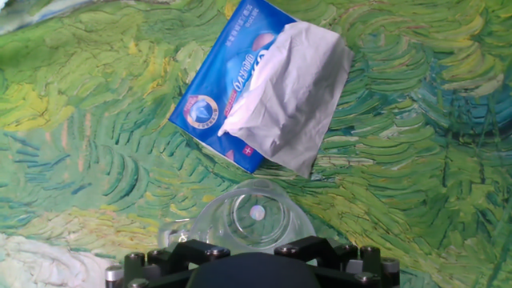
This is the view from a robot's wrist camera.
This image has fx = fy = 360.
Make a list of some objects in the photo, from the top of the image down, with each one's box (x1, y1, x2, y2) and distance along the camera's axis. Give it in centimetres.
blue tissue pack: [170, 0, 296, 173]; 32.8 cm
white tissue: [218, 22, 354, 177]; 32.5 cm

